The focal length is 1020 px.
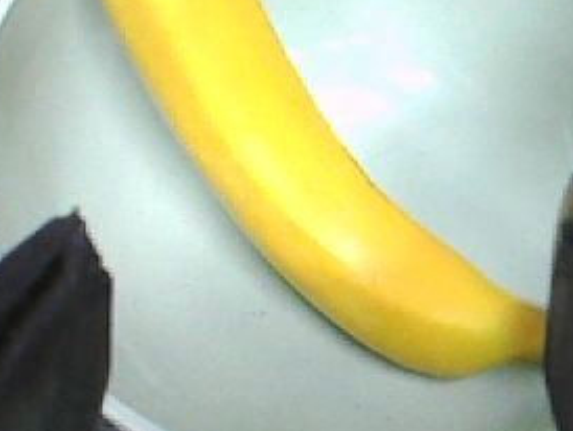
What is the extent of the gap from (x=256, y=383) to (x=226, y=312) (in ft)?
0.087

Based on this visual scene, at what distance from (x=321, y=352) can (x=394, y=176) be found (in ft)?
0.225

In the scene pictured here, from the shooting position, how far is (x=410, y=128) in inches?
13.93

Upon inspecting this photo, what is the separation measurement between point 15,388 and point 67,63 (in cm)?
22.5

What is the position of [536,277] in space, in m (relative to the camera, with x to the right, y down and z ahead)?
(0.076, 0.019, 0.312)

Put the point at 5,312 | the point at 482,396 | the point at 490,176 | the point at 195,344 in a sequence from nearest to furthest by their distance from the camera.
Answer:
the point at 5,312
the point at 482,396
the point at 195,344
the point at 490,176

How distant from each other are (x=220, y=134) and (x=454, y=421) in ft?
0.331

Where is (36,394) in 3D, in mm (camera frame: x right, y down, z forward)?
(-22, 16, 98)

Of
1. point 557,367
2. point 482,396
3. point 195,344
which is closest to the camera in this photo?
point 557,367

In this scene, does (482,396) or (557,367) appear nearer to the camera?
(557,367)

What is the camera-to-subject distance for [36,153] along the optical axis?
11.49 inches

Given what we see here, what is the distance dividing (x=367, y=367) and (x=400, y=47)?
4.37 inches

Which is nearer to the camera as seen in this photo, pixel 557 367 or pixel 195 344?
pixel 557 367

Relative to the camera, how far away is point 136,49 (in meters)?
0.290

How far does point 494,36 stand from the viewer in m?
0.332

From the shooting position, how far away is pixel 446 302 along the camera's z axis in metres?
0.289

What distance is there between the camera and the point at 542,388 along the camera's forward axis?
10.91 inches

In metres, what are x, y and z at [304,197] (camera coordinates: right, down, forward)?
(0.005, -0.005, 0.293)

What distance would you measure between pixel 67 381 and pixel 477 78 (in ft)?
0.853

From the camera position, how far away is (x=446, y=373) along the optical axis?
29.7 centimetres

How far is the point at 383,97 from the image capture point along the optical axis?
14.02 inches

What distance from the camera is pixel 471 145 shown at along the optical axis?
34.3 centimetres

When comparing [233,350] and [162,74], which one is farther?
[233,350]
